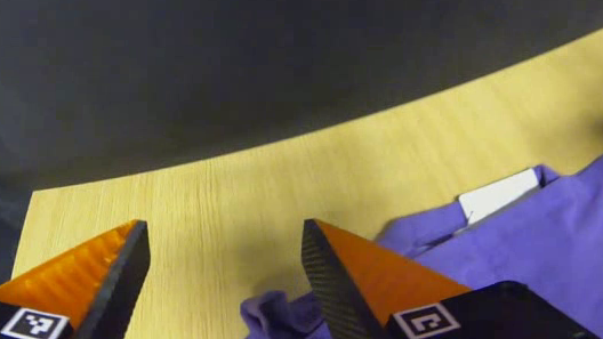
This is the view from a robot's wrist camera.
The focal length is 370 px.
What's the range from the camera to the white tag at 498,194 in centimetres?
About 32.0 centimeters from the camera.
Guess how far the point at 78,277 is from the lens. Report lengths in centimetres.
It's roughly 9.6 centimeters from the lens.
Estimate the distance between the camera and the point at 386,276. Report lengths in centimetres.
The depth is 11.5 centimeters.
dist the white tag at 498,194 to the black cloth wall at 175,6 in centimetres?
Just about 33.5 centimeters.
